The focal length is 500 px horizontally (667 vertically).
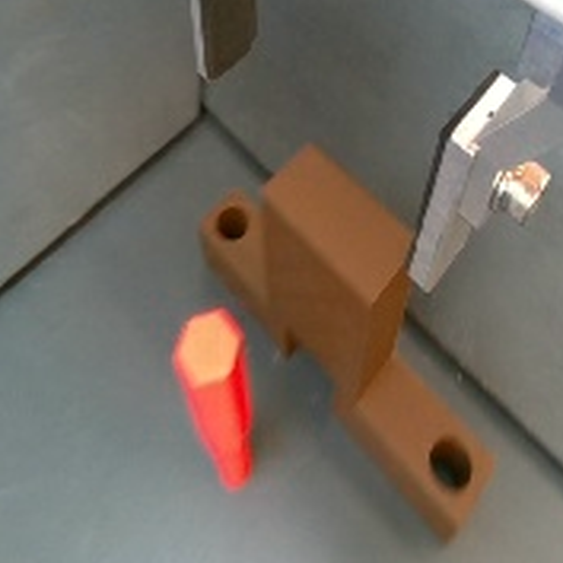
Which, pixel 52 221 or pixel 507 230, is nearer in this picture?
pixel 507 230

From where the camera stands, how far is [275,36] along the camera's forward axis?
1.077 feet

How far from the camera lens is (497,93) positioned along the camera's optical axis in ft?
0.343

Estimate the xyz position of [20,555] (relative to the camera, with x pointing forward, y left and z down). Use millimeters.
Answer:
(246, 126, 99)

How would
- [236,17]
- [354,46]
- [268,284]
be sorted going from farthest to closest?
[354,46]
[268,284]
[236,17]

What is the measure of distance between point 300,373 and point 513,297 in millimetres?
117

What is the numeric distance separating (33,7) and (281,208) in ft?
0.683

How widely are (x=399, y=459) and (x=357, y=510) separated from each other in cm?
3.4

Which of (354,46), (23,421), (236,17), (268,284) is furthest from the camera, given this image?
(354,46)

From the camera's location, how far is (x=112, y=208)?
33.5 cm

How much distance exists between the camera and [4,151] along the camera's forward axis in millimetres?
297

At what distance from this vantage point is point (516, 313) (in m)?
0.256

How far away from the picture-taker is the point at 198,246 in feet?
1.051

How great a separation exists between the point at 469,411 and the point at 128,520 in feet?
0.595

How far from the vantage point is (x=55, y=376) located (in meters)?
0.285

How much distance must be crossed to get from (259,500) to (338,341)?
3.16 inches

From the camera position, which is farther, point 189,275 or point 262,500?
point 189,275

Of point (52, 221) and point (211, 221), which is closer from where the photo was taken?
point (211, 221)

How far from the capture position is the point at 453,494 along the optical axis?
22.2 centimetres

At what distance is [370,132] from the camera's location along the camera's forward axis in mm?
295

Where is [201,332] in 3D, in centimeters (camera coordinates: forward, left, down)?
(17.9, 2.8, 1.3)

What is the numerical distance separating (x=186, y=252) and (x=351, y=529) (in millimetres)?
158

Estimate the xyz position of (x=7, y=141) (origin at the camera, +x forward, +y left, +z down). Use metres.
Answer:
(0.298, 0.166, -0.064)
